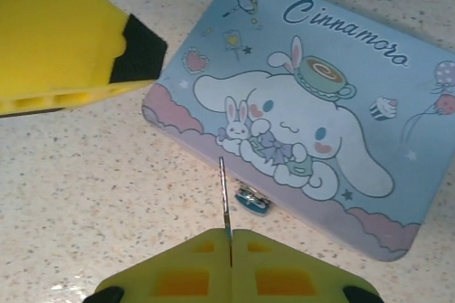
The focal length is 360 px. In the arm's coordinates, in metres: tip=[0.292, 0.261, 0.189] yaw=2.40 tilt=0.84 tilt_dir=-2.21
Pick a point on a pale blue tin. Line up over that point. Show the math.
Pale blue tin: pixel (343, 122)
Where the gripper would land: (260, 251)
Error right in the picture ≈ 0.053 m
Error up in the picture ≈ 0.069 m
Picture right, in the arm's axes = (cos(yaw), sin(yaw)) = (cos(2.40), sin(2.40)) = (-0.737, 0.675)
Picture up, in the arm's axes = (-sin(yaw), cos(yaw)) = (-0.675, -0.737)
Move = error right · picture right + error up · picture up = 0.053 · (-0.737, 0.675) + 0.069 · (-0.675, -0.737) = (-0.086, -0.015) m
Goal = tip + move = (0.292, 0.261) + (-0.086, -0.015) = (0.206, 0.246) m
Length of the move = √((-0.086)² + (-0.015)²) = 0.087 m
Lined up already (within 0.02 m)? 0.087 ≥ 0.02, so no
